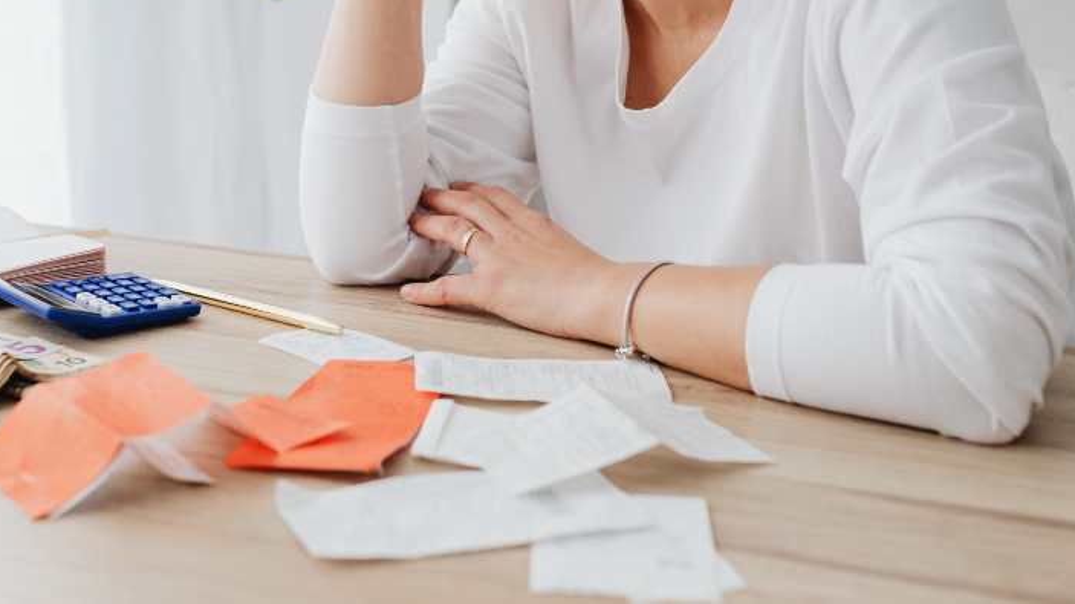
Is the orange envelope @ [84, 430] in excess of 2000 millimetres from the lens?
no
What's the z-distance of the surface at [332, 142] from the camera? No need to be exact. Don't use digits.
one thousand three hundred ninety-two millimetres
Distance of the dollar bill @ [14, 346] from the lens? No need to be exact. Don't use digits.
one thousand one hundred ninety-four millimetres
Could you tell me how far apart the white receipt @ [447, 514] and the orange envelope @ [84, 430] really are? No need to be exact. Don't use digits.
one hundred seventy millimetres
the depth at the surface at [361, 127]? No need to be exact. Don't use digits.
one thousand three hundred eighty-eight millimetres
